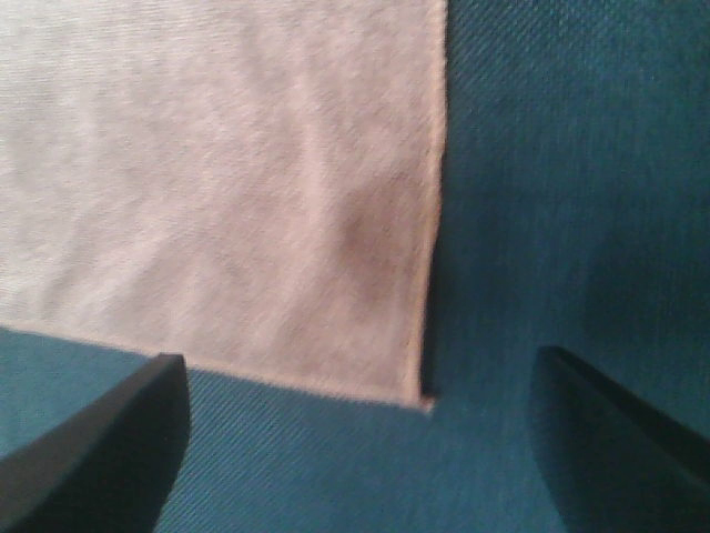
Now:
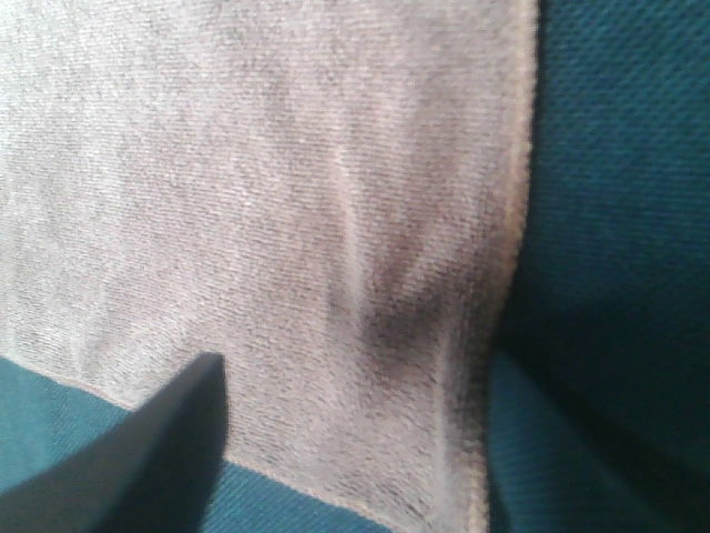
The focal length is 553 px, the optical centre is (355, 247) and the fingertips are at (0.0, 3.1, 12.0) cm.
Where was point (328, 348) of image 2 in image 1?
[286, 249]
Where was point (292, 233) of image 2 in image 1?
[258, 151]
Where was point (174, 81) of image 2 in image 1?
[154, 32]
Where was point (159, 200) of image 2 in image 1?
[133, 136]
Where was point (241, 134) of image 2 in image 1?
[215, 72]
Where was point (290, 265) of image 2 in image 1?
[254, 181]
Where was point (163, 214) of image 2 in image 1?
[136, 149]
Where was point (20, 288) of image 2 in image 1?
out of view
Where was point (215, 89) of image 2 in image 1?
[193, 35]
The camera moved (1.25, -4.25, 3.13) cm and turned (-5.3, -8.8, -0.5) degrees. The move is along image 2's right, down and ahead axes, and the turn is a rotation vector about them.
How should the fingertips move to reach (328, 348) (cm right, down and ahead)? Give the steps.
Match in image 1: (286, 249)
Lens distortion: small
Corrected for the turn = (286, 249) rotated by (5.3, 8.8, 0.5) degrees = (371, 198)
Parallax in y = 198 - 348 = -150 px
Pixels from centre = 198 - 247 = -49 px
Depth = (focal length * move down - pixels from centre * move ahead) / parallax = (553 * (-4.25) - (-49) * 3.13) / (-150) = (-2350.25 - (-153.37)) / (-150) = -2196.88 / (-150) = 14.6 cm
Right of the camera = (x - centre x) * depth / focal length = (328 - 355) * 14.6 / 553 = -0.7 cm
Down from the camera = (y - centre y) * depth / focal length = (348 - 247) * 14.6 / 553 = 2.7 cm
From the fingertips = (right, down, depth) - fingertips = (-0.7, 2.7, 14.6) - (0.0, 3.1, 12.0) = (-0.7, -0.4, 2.6) cm
Between the fingers? no
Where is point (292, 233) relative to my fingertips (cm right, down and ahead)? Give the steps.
Match in image 1: (258, 151)
Lens distortion: small
Corrected for the turn = (258, 151) rotated by (5.3, 8.8, 0.5) degrees = (344, 99)
Parallax in y = 99 - 233 = -134 px
Pixels from centre = 99 - 247 = -148 px
Depth = (focal length * move down - pixels from centre * move ahead) / parallax = (553 * (-4.25) - (-148) * 3.13) / (-134) = (-2350.25 - (-463.24)) / (-134) = -1887.01 / (-134) = 14.1 cm
Right of the camera = (x - centre x) * depth / focal length = (292 - 355) * 14.1 / 553 = -1.6 cm
Down from the camera = (y - centre y) * depth / focal length = (233 - 247) * 14.1 / 553 = -0.4 cm
From the fingertips = (right, down, depth) - fingertips = (-1.6, -0.4, 14.1) - (0.0, 3.1, 12.0) = (-1.6, -3.5, 2.1) cm
Between the fingers? no
